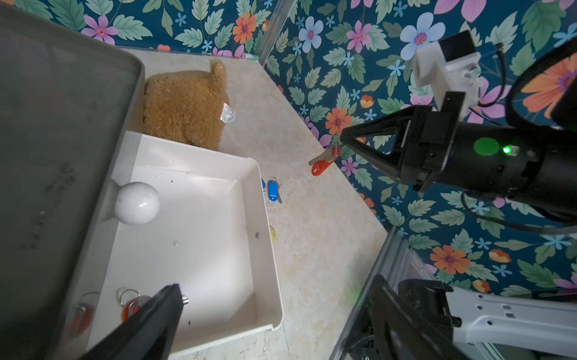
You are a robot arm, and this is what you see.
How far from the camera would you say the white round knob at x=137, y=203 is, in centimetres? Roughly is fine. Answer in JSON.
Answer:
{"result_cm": 14}
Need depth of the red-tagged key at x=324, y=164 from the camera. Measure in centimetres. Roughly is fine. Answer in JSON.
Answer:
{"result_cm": 24}
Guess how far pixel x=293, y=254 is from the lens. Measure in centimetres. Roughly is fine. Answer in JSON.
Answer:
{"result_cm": 41}
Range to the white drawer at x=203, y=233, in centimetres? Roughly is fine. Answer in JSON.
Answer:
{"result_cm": 26}
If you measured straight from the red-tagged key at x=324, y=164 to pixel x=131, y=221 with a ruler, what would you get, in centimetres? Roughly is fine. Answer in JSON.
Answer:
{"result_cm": 19}
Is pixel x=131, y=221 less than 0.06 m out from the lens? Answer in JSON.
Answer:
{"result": false}
